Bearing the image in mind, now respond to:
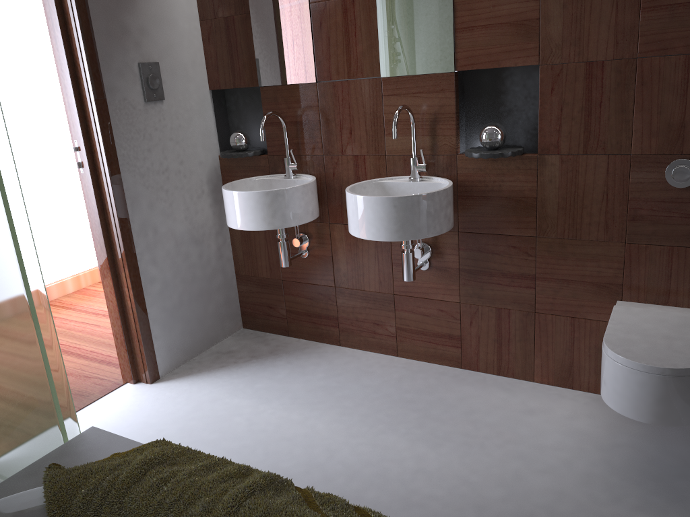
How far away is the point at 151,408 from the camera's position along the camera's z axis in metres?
2.55

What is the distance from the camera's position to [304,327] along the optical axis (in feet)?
10.1

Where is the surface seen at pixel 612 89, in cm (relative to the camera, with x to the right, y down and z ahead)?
(91, -58, 203)

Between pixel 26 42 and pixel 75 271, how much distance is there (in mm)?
1510

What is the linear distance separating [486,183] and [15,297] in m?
1.68

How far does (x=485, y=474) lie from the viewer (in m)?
1.97

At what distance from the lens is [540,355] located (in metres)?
2.45

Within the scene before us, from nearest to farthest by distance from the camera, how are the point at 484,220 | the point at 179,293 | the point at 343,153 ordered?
the point at 484,220
the point at 343,153
the point at 179,293

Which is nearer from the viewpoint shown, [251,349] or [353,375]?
[353,375]

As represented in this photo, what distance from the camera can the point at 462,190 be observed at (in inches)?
95.0

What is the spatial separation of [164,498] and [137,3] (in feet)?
6.91

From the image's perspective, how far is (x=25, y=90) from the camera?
3749 mm

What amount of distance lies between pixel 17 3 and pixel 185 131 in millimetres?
1792

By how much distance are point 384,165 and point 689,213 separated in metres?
1.16

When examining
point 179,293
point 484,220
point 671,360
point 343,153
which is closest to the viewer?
point 671,360

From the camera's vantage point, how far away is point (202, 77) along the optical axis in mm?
2878

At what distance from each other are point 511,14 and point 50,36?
1.77 metres

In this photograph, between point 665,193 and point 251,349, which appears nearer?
point 665,193

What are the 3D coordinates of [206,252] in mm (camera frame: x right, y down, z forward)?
(-696, -32, 3004)

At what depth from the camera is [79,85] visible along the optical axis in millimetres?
2396

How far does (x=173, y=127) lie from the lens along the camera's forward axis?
2748 millimetres

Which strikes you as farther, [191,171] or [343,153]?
[191,171]

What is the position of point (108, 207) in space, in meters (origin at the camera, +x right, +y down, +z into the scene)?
(-1.00, -0.22, 2.53)
